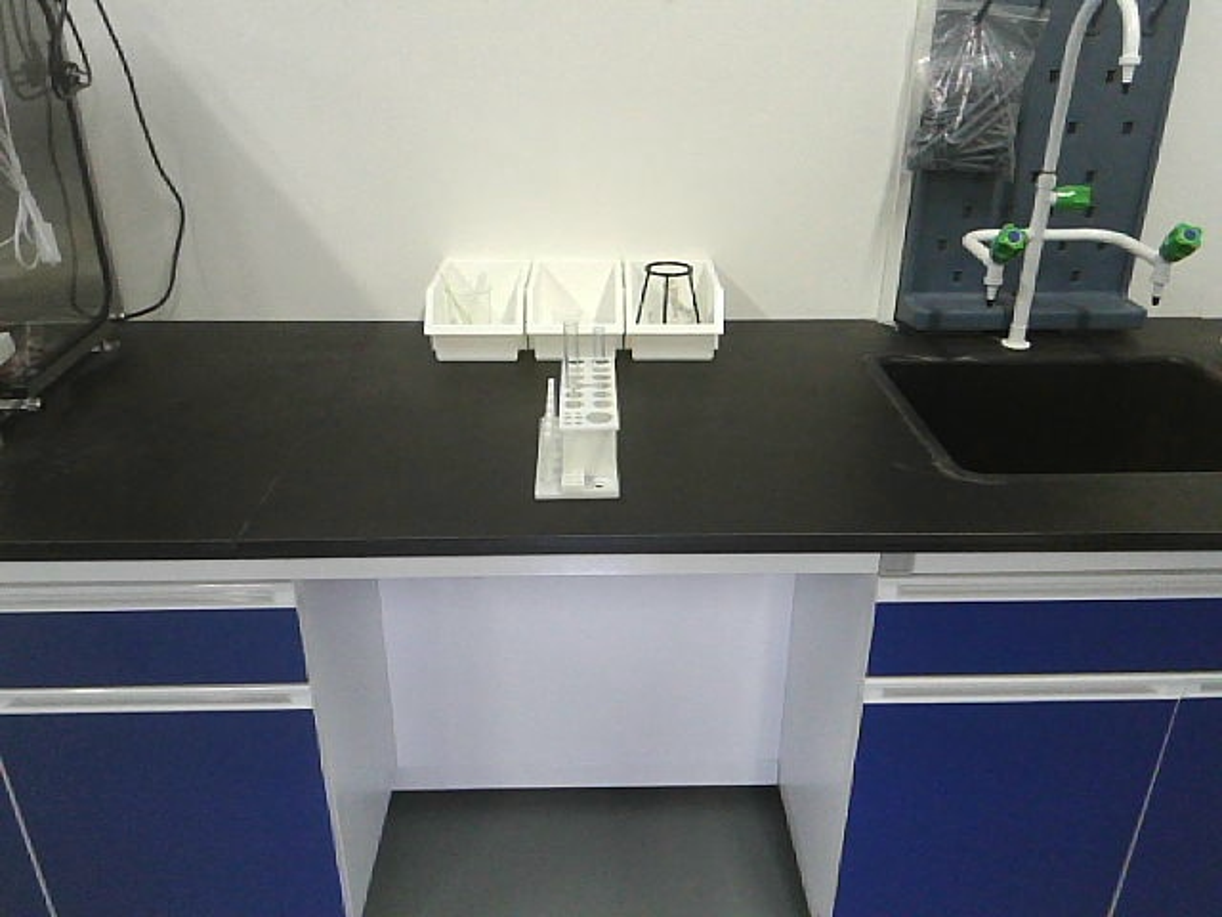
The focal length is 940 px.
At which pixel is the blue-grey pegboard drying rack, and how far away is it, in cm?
(1112, 128), 154.9 cm
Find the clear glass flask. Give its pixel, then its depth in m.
(669, 298), 1.603 m
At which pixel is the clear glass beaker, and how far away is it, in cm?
(466, 298), 162.6 cm
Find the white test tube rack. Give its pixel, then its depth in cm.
(579, 438), 109.2 cm
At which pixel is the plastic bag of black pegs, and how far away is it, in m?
(976, 54), 1.492 m
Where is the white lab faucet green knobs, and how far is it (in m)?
(991, 255), 1.338 m
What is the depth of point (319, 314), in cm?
169.6
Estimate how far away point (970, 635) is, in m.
1.121
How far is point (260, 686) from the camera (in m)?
1.149
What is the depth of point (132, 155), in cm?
158.1
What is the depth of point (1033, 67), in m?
1.497
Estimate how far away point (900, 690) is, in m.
1.161
